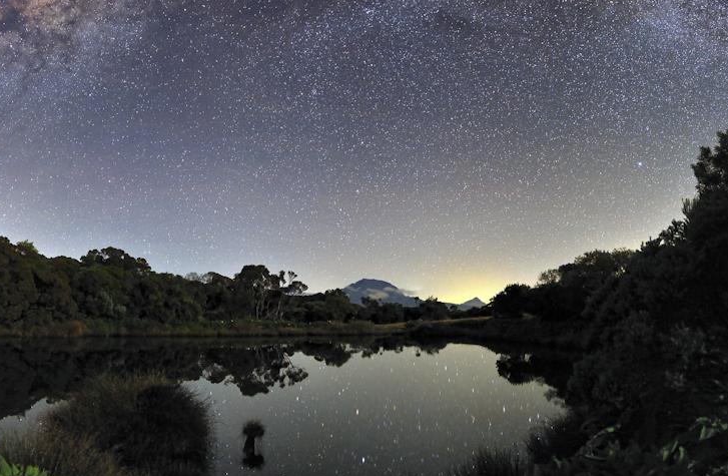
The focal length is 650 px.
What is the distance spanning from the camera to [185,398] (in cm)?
2053

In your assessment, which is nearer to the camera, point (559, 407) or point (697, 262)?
point (697, 262)

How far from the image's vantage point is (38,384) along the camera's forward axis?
98.9ft

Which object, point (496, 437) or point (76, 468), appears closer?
point (76, 468)

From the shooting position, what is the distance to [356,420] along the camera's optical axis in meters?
24.4

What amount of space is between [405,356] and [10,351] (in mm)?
33980

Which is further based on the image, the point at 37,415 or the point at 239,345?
the point at 239,345

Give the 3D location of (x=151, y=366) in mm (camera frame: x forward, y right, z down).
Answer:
(39730, -13291, 7986)

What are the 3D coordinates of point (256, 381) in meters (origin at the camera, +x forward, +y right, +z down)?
(36.08, -6.05, 7.94)

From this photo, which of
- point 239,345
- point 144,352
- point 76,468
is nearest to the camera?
point 76,468

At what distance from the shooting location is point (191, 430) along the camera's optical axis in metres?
18.7

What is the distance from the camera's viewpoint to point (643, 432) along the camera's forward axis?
1211 cm

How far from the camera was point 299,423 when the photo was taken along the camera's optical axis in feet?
76.9

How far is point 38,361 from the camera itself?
138 ft

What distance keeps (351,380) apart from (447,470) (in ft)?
75.1

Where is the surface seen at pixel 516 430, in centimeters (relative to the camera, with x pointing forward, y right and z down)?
(2260, 496, 637)

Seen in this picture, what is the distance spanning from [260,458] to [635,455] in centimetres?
1129

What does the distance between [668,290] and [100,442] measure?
13.7m

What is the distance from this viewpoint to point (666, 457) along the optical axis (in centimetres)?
881

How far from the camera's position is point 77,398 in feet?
64.6

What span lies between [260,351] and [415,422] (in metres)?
40.3

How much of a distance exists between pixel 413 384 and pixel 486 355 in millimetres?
29344

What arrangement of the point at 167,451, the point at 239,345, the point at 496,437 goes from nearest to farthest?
the point at 167,451
the point at 496,437
the point at 239,345
